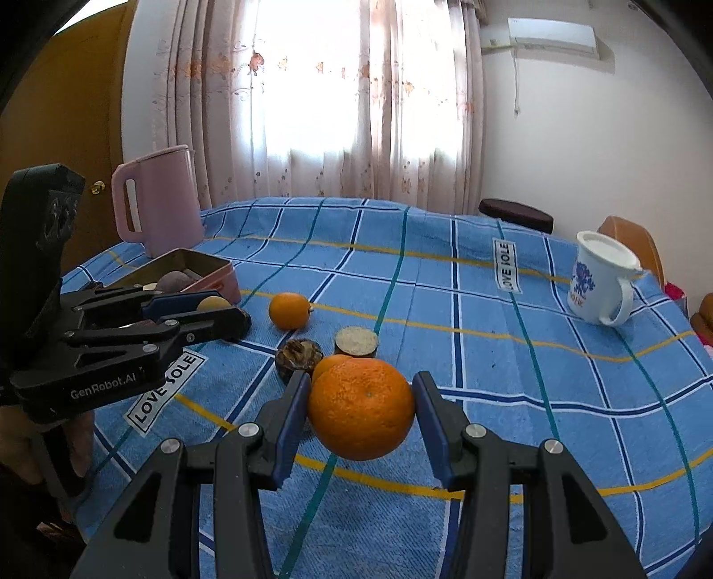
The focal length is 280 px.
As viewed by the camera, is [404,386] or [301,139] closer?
[404,386]

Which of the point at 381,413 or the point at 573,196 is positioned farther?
the point at 573,196

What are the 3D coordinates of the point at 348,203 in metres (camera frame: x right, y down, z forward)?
(-0.019, -0.178, 0.449)

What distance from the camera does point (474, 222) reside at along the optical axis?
15.12 inches

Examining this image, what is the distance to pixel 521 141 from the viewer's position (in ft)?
5.711

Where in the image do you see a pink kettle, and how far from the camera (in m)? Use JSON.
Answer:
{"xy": [156, 200], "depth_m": 0.383}

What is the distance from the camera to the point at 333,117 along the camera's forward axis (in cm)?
113.7

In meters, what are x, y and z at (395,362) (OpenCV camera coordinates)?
(0.029, 0.045, 0.216)

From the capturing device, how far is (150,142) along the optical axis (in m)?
0.650

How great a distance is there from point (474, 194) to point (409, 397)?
96.89 inches

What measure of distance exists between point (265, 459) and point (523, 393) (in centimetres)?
19.2

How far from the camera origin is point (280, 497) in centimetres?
12.1

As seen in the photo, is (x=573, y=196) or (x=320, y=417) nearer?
(x=320, y=417)

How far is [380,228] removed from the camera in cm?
41.3

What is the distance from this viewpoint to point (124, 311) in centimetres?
12.9

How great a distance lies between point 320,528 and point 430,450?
0.084m

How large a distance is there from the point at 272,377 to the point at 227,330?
0.070 metres

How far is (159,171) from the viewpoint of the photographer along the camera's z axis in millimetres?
360
